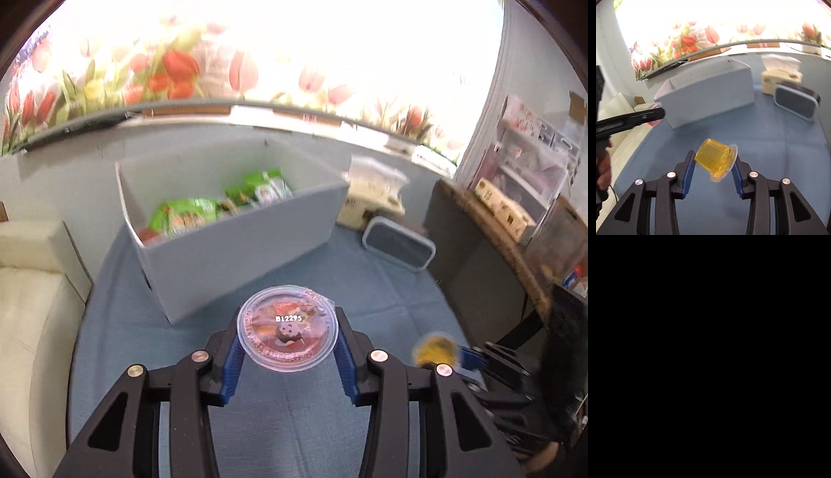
| camera range to the red jelly cup located at column 288, row 329 | 10.1 cm |
| spatial distance the red jelly cup located at column 288, row 329 to the spot at column 432, row 141 | 75.8 cm |
| measured distance the spot at column 443, row 180 to the blue tablecloth located at column 294, row 423 | 77.3 cm |
| estimated 3D distance, the dark cabinet located at column 478, row 264 to the grey box located at column 235, row 243 | 137.7 cm |
| the spot at column 263, row 275 depth estimate | 30.8 cm |
| the blue tablecloth located at column 294, row 423 depth from viewpoint | 17.8 cm |
| camera distance the spot at column 432, row 141 minus the grey box located at column 235, row 243 | 33.1 cm |
